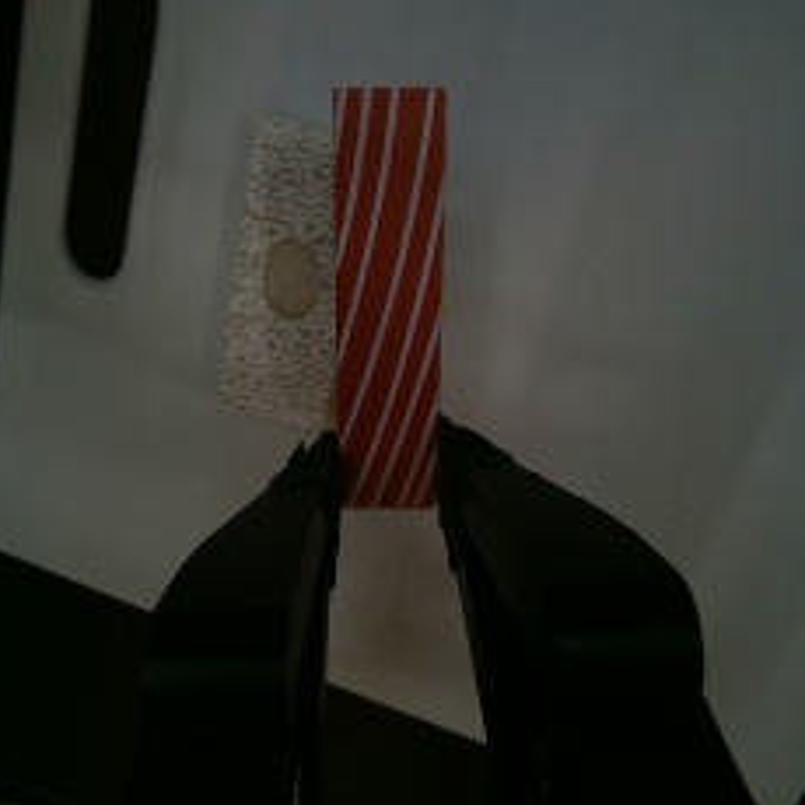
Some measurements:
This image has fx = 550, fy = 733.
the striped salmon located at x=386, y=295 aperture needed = 0.9 inches
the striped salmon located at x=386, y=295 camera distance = 5.1 inches
